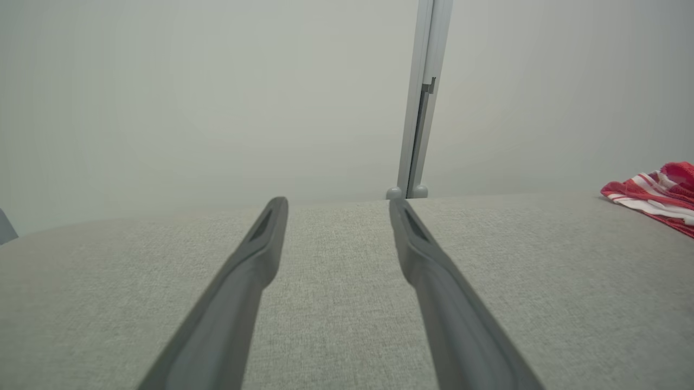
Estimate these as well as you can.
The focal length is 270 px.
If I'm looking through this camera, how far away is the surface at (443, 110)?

615 millimetres.

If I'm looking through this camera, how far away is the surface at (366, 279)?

228 millimetres.

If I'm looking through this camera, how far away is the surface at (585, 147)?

702 millimetres.

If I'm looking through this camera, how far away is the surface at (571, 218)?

322 millimetres.

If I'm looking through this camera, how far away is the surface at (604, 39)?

574 millimetres.

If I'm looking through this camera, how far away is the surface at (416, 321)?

190 millimetres.

